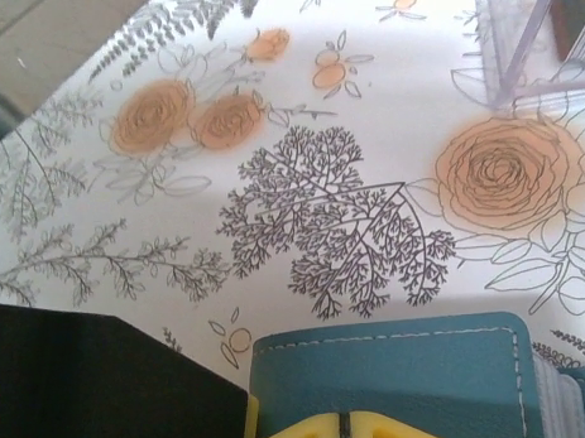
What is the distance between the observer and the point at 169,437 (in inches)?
3.24

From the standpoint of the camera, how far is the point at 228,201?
160 millimetres

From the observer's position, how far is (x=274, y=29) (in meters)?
0.193

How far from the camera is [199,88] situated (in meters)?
0.194

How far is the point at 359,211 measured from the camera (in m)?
0.138

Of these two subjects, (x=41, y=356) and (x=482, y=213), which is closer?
(x=41, y=356)

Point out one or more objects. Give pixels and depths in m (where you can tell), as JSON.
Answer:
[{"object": "card holder", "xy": [398, 372], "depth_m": 0.089}, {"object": "clear box", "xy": [499, 25]}]

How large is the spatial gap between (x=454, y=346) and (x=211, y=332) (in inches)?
2.90

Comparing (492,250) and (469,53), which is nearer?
(492,250)

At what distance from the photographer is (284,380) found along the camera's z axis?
9.9 centimetres

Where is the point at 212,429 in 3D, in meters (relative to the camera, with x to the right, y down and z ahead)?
(-0.015, 0.039, 0.091)

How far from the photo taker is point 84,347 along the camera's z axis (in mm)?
73

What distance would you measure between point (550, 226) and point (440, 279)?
0.097ft

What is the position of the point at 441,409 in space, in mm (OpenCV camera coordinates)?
(27, 34, 84)

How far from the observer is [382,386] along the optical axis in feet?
0.295

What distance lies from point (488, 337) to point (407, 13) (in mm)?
125

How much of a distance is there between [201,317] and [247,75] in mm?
93

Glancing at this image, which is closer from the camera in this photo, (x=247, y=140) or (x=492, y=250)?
(x=492, y=250)
